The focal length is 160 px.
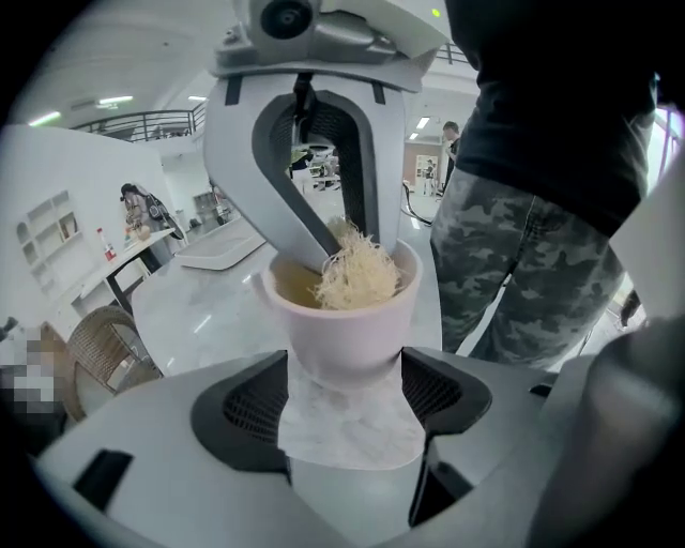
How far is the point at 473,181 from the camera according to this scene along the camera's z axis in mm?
176

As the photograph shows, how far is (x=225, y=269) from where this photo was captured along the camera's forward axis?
271 millimetres

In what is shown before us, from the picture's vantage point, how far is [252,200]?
0.064 metres

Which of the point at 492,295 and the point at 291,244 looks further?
the point at 492,295

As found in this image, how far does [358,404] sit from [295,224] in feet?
0.430

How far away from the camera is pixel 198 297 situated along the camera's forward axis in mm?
207

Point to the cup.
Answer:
(343, 326)

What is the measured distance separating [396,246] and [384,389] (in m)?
0.112

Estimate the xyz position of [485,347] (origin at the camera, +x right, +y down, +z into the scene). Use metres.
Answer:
(0.275, 0.148, 0.239)

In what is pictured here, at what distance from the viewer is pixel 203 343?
0.141 m

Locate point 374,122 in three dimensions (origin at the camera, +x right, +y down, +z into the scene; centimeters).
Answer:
(1.6, -8.1, 6.8)

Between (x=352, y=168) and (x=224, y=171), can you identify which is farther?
(x=352, y=168)

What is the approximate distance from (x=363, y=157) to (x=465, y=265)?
0.852 ft

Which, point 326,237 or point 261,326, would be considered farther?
point 261,326

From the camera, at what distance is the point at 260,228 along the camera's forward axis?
6.9 centimetres

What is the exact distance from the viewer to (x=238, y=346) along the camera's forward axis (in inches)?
5.58

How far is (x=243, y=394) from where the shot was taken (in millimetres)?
36

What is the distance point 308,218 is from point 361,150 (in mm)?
46
